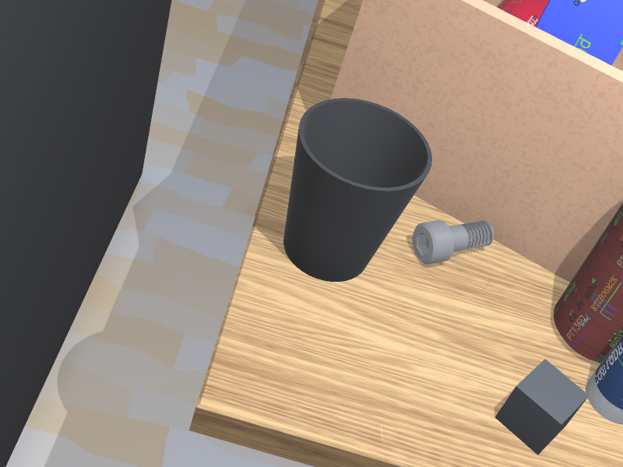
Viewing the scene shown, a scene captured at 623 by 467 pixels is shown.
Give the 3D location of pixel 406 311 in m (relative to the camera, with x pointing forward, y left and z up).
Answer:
(0.681, -0.067, -0.055)

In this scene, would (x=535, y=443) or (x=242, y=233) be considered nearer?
(x=535, y=443)

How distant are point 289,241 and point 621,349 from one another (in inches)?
9.21

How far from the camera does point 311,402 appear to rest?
60.7 centimetres

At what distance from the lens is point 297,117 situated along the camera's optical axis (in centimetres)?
80.4

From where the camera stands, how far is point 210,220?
1658 millimetres

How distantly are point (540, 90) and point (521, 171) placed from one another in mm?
69

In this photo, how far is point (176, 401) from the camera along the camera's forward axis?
1.39 m

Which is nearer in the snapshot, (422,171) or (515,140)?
(422,171)

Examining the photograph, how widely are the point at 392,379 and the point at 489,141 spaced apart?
0.643 feet

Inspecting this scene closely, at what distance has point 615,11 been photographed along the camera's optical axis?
25.41 inches

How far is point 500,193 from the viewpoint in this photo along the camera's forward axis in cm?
73.1

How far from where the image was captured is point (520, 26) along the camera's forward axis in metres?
0.66

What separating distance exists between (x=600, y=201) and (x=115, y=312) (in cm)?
93.8

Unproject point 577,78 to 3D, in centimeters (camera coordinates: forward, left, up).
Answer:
(65.1, -17.9, 10.4)

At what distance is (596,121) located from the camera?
66.1 cm

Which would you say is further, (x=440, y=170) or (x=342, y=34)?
(x=342, y=34)

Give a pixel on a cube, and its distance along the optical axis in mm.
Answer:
(541, 406), 603 mm
